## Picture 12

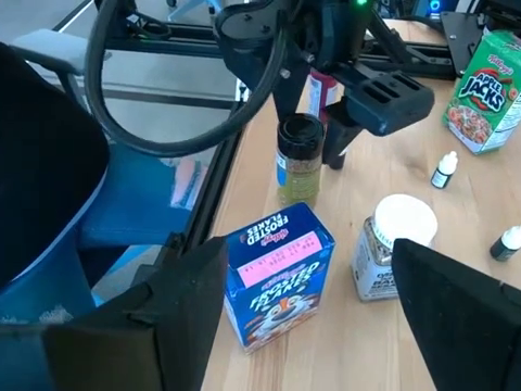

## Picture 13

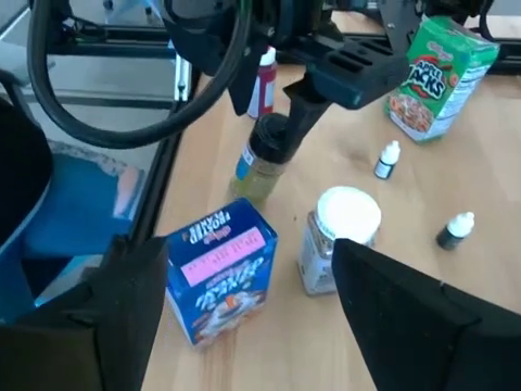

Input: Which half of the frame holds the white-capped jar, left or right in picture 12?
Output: Right.
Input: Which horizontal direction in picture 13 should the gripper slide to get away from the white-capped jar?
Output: Left.
